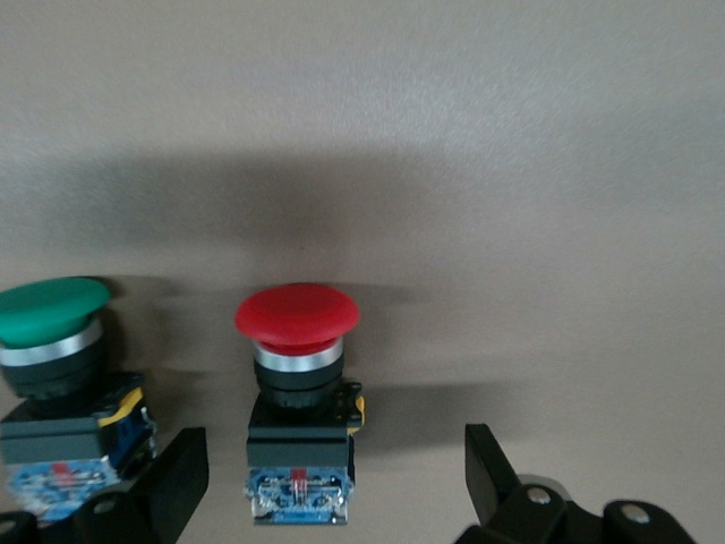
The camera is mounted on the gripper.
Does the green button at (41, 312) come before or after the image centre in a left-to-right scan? before
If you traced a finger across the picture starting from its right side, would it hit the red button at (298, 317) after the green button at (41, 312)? no
